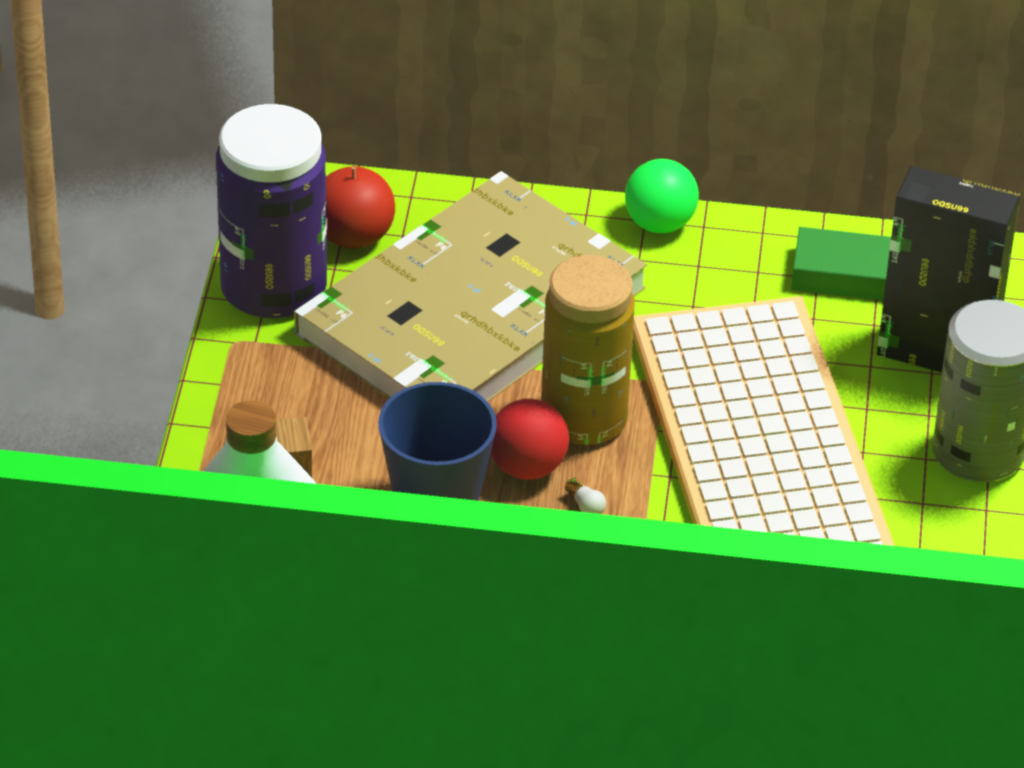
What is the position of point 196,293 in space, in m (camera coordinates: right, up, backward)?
(-0.311, 0.089, -3.836)

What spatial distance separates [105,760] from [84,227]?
175.4 cm

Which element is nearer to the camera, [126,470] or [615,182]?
[126,470]

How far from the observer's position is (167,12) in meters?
4.152

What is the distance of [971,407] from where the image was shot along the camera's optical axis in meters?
2.701

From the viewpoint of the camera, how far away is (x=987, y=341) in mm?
2679

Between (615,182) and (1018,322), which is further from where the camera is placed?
(615,182)

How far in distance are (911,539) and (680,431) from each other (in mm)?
183

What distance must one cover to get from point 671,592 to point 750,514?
661mm

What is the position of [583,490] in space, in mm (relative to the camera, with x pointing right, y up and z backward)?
(50, -74, -2713)

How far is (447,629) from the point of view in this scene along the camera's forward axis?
2.088 meters

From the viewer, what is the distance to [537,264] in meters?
2.870

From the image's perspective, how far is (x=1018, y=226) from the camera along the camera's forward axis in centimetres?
321.0

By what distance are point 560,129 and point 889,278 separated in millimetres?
490

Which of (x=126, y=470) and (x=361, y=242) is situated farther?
(x=361, y=242)

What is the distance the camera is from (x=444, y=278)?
285.6 centimetres

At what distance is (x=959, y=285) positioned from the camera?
9.087ft
